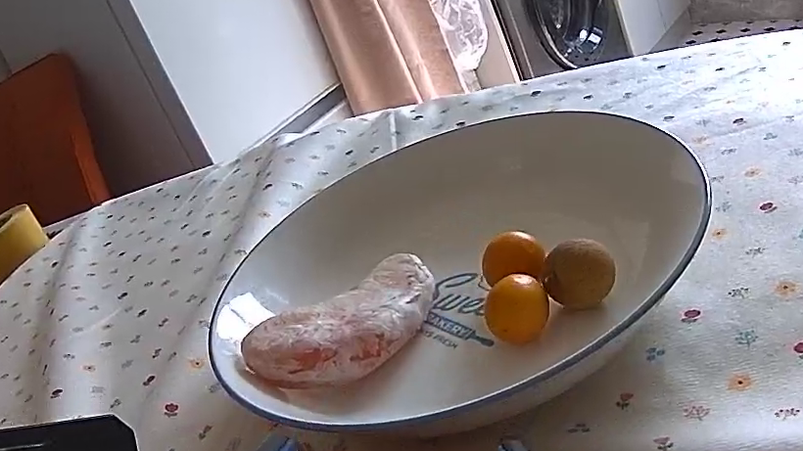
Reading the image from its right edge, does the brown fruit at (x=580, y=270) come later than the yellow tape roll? no
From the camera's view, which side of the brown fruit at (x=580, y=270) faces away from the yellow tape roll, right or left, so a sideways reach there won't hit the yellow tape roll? right
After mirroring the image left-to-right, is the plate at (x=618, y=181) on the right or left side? left
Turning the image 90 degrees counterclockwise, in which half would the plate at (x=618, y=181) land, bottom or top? top
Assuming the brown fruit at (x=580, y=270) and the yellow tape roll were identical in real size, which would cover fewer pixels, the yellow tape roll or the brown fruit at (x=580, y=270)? the yellow tape roll
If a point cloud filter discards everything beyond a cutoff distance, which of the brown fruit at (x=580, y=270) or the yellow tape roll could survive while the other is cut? the brown fruit
